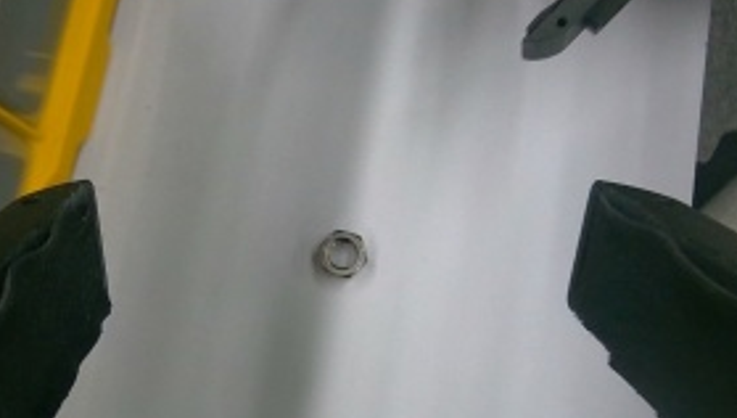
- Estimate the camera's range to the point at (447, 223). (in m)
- Maybe 0.284 meters.
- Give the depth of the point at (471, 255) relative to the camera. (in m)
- Roughly 0.281 meters from the viewpoint.
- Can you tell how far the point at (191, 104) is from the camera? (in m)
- Estimated at 0.292 meters.
